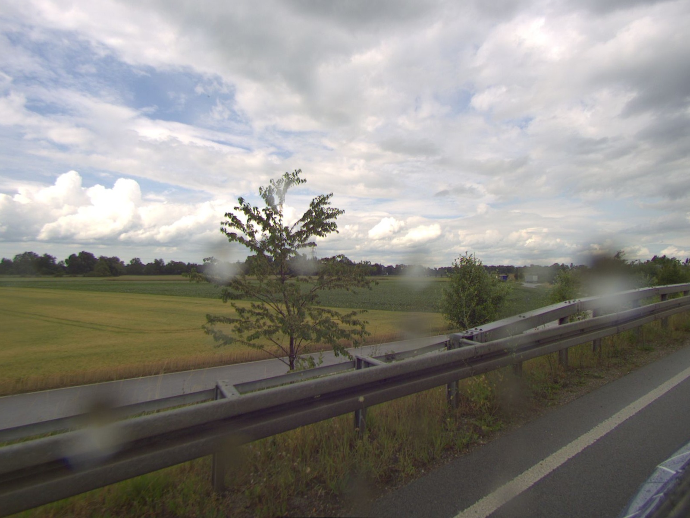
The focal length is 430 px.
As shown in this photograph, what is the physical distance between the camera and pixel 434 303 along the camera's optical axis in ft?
218

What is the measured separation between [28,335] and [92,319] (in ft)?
37.4

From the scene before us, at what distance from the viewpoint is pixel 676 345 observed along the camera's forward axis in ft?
25.4

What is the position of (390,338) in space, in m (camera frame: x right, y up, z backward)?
(3.58, -5.97, -33.71)

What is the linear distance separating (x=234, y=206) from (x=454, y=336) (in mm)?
27087

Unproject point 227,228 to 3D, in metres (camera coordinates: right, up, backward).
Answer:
(-3.46, 0.88, -12.38)

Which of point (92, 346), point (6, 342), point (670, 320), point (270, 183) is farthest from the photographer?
point (6, 342)

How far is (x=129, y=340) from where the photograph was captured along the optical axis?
1094 inches

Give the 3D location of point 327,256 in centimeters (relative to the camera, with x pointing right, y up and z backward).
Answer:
(-53, 9, -1296)

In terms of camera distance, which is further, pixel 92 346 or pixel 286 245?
pixel 92 346

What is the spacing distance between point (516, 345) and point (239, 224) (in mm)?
24337

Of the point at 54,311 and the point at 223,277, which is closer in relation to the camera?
the point at 223,277

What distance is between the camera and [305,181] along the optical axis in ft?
40.0

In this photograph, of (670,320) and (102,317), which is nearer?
(670,320)

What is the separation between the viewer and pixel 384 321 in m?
39.0

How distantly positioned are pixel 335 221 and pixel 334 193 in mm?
1934

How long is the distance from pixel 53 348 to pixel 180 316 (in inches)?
739

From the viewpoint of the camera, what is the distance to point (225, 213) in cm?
1264

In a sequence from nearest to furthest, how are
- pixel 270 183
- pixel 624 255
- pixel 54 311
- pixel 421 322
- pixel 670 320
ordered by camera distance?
pixel 670 320 → pixel 270 183 → pixel 624 255 → pixel 421 322 → pixel 54 311

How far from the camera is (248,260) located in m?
15.1

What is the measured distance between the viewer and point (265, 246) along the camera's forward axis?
1274 cm

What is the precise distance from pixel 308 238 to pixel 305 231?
168 centimetres

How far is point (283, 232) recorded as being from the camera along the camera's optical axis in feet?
43.7
